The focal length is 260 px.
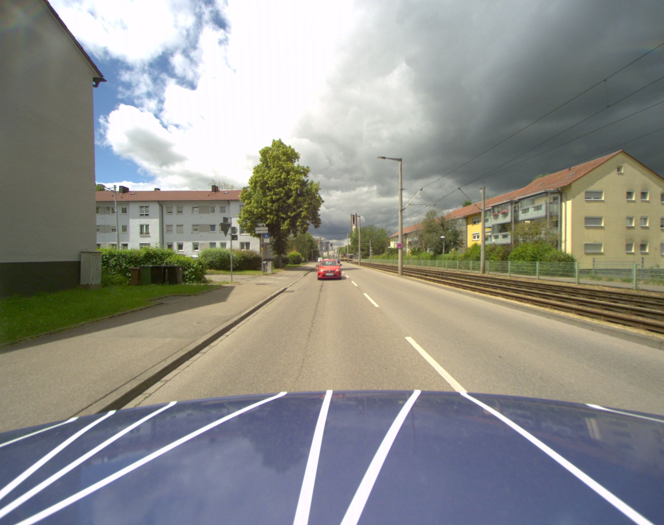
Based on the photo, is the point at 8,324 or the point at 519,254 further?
the point at 519,254

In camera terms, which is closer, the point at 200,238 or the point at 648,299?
the point at 648,299

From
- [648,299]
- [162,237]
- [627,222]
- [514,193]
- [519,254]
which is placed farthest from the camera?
[514,193]

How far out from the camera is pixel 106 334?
5.36 m

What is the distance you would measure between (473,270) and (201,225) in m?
34.3

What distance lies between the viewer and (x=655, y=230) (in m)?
26.5

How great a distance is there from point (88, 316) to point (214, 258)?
16003 millimetres

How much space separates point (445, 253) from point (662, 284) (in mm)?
23163

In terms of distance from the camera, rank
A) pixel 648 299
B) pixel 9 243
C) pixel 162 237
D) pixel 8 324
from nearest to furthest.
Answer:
pixel 8 324 < pixel 9 243 < pixel 648 299 < pixel 162 237

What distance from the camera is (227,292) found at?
1196 centimetres

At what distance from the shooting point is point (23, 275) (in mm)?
8529

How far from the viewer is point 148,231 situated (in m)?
36.2

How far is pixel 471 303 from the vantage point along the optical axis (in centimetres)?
887

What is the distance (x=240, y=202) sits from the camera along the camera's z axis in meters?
35.7

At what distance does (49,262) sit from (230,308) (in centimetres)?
716

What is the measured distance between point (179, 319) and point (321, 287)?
335 inches

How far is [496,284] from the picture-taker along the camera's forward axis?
50.6ft

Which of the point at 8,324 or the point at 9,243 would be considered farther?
the point at 9,243

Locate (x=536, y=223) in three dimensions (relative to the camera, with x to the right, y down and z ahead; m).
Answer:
(19.52, -3.75, 25.05)

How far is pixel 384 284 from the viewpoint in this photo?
49.9 feet

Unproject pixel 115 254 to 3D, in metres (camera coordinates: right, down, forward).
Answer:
(-11.88, -0.43, 14.14)

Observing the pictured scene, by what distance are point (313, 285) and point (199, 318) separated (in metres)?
9.31

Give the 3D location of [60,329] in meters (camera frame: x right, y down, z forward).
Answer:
(-5.62, 1.38, 5.34)
